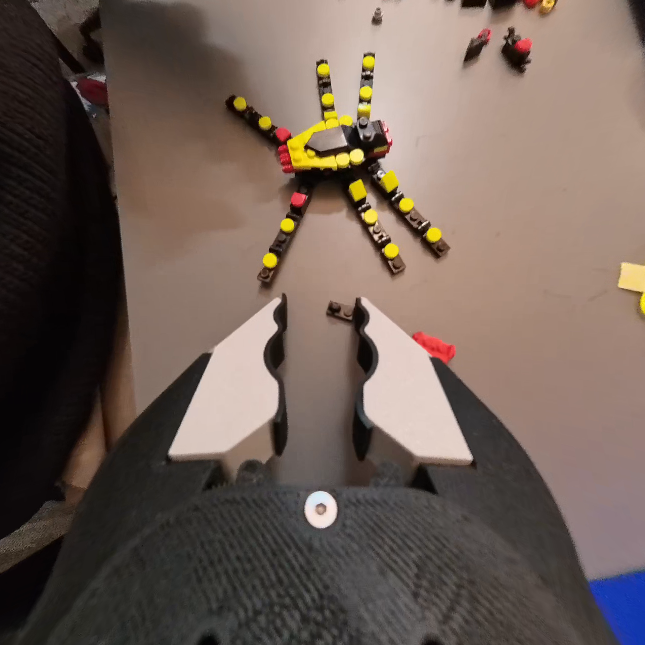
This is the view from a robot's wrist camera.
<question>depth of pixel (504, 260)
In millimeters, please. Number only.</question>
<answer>158</answer>
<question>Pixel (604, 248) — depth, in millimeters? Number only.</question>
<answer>156</answer>
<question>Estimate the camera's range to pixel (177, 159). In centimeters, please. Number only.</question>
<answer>18.1</answer>
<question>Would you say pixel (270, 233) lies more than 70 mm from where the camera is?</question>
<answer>yes</answer>
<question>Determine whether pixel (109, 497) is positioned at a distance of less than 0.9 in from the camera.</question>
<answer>no</answer>
